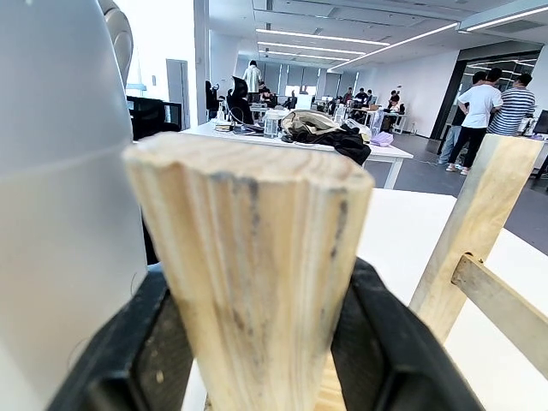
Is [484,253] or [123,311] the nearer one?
[123,311]

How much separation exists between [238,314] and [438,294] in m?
0.21

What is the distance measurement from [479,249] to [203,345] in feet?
0.69

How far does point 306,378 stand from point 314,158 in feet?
0.21

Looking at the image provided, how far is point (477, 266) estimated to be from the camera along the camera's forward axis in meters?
0.18

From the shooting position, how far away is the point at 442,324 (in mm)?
221

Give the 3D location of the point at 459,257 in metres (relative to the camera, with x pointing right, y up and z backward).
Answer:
(0.143, -0.021, -0.195)

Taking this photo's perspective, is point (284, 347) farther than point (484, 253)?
No

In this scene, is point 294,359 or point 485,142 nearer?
point 294,359

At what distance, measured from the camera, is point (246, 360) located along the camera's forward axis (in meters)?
0.07

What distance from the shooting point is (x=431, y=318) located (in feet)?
0.72

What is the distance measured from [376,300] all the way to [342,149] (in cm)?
131.7

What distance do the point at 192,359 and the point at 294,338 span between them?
0.03 meters

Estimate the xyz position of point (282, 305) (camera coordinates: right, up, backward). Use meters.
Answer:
(0.003, -0.019, -0.063)

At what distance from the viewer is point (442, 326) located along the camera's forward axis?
0.22m

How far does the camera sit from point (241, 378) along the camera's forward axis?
7.7 centimetres

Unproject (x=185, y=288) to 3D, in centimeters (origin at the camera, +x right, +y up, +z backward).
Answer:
(-2.0, -1.4, -6.3)

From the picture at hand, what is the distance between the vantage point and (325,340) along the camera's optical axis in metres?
0.07

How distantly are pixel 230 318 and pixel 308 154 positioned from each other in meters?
0.05

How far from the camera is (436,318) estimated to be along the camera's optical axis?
219mm

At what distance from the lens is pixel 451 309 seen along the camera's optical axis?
21.4cm
